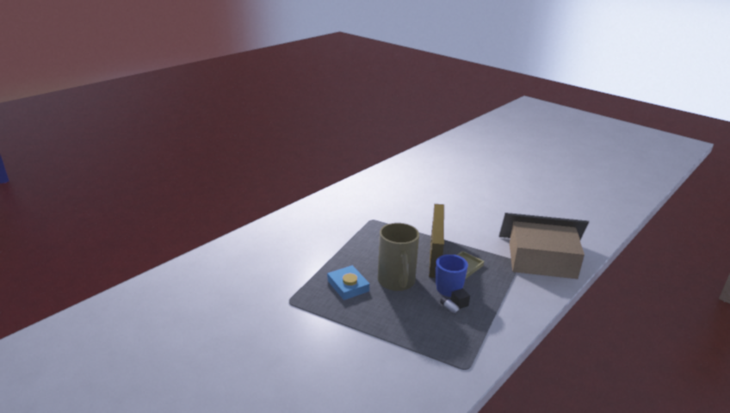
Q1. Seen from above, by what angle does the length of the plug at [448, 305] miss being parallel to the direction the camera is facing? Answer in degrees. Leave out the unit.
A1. 34

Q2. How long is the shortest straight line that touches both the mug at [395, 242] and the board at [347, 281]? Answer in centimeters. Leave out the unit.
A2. 3

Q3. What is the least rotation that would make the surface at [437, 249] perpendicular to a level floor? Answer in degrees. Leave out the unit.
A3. 0

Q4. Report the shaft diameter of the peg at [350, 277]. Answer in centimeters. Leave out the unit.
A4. 3

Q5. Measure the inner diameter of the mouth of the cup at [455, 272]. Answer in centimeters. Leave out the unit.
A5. 5

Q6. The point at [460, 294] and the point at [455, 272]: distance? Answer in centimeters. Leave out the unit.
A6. 4

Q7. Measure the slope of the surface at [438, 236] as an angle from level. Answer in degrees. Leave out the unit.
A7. 0

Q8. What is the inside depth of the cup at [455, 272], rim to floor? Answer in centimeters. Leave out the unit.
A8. 5

